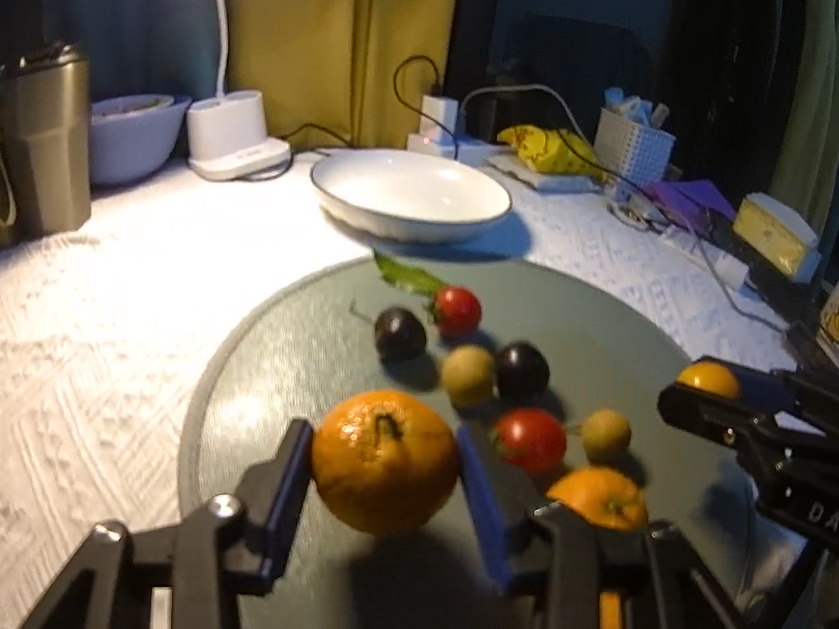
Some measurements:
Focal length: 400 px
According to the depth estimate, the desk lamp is 386 mm from the camera.
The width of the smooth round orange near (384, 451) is 40 mm.
